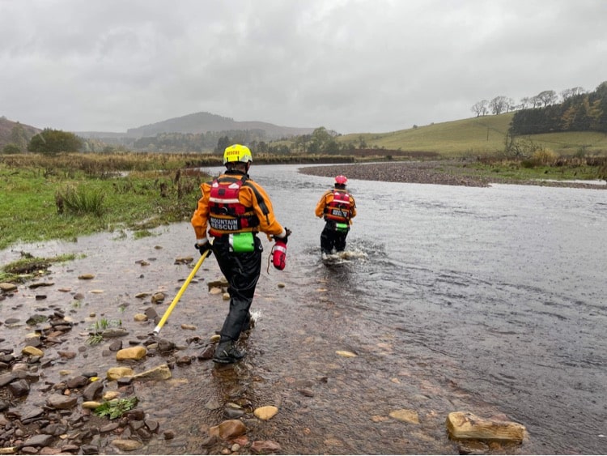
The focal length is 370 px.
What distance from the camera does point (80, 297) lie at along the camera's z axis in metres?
8.27

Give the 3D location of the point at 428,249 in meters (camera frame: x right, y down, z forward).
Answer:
(4.79, 0.84, 14.01)

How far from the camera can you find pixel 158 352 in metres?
6.12

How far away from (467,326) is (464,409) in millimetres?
2996

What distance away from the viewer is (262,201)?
5.97m

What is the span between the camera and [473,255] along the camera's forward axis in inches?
522

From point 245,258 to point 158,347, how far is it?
2131 millimetres

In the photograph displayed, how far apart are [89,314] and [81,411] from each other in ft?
11.1

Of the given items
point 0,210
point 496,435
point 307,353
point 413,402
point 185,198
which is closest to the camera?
point 496,435

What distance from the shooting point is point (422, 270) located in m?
11.5

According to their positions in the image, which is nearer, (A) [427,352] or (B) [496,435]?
(B) [496,435]

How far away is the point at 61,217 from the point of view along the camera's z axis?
54.9 feet

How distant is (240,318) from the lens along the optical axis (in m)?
6.10

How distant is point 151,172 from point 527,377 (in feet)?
133

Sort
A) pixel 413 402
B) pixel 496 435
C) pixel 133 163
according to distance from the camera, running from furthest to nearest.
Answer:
pixel 133 163
pixel 413 402
pixel 496 435

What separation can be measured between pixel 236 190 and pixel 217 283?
4364 mm

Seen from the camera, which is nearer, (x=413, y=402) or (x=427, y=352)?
(x=413, y=402)

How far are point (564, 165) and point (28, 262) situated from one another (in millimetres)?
57864

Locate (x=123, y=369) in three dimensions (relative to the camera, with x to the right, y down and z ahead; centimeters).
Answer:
(-266, 209, 541)

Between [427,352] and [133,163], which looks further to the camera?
[133,163]

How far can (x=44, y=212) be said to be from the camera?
17.3 metres

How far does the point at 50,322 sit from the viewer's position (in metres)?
6.96

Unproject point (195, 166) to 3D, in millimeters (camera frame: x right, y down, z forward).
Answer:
(-17940, -10213, 60750)
